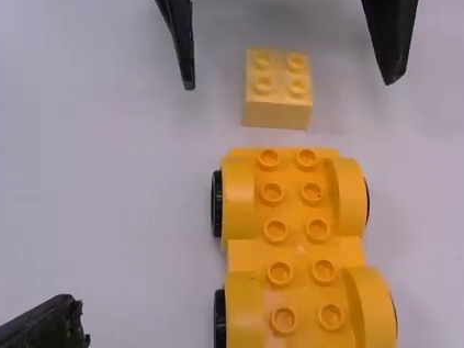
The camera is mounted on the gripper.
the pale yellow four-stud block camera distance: 20.4 centimetres
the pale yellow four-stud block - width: 3.1 centimetres
